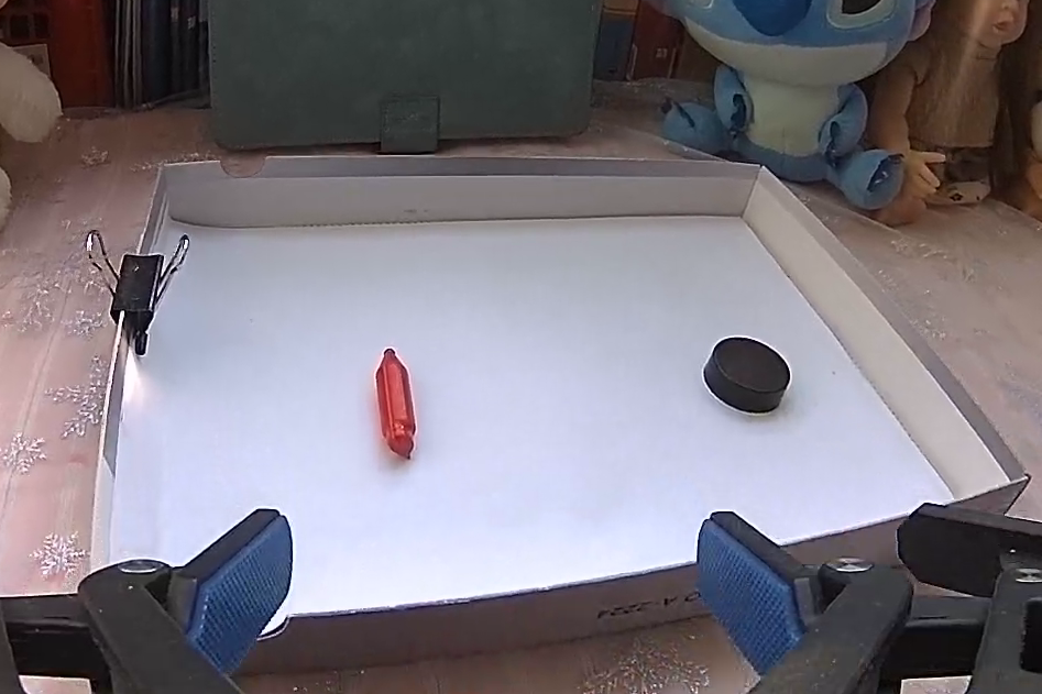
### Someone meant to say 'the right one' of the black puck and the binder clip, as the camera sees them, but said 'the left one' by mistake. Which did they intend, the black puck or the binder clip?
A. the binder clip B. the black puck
B.

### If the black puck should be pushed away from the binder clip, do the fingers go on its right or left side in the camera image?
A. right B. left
B.

